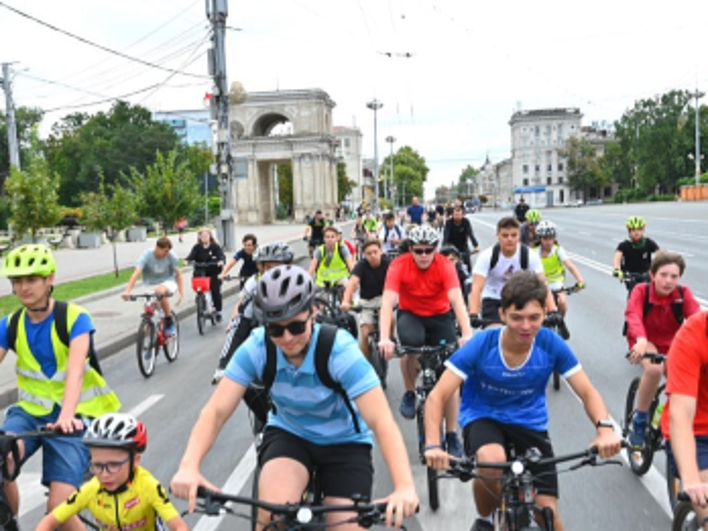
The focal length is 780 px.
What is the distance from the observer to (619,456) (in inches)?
257

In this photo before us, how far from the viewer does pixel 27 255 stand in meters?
4.13

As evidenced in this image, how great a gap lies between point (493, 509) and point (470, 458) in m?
0.55

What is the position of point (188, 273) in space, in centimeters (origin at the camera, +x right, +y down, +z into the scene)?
(-526, 27, 2468)

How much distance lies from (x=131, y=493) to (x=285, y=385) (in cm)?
80

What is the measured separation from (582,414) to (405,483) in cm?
525

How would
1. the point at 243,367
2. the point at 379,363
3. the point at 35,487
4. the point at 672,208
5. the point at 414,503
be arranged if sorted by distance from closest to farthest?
the point at 414,503 → the point at 243,367 → the point at 35,487 → the point at 379,363 → the point at 672,208

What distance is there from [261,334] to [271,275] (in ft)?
1.08

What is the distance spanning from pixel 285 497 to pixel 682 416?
5.74ft

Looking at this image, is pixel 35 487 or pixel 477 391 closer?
pixel 477 391

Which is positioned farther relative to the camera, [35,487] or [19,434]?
[35,487]

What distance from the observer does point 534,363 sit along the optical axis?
400cm

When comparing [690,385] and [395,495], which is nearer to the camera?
[395,495]

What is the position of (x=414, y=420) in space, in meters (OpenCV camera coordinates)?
(0.61, 1.57, 7.89)

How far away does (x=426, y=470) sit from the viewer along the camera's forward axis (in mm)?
6245

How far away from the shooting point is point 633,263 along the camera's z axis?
9.44 meters

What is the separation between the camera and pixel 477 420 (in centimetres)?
412

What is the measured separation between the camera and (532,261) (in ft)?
26.3

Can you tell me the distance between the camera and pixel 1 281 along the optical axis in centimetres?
2469

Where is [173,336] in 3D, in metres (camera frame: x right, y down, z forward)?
(-2.76, 1.09, 11.87)

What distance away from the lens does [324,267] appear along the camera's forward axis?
470 inches

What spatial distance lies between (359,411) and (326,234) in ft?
26.6

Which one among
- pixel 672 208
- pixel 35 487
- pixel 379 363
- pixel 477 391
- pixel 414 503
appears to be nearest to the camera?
pixel 414 503
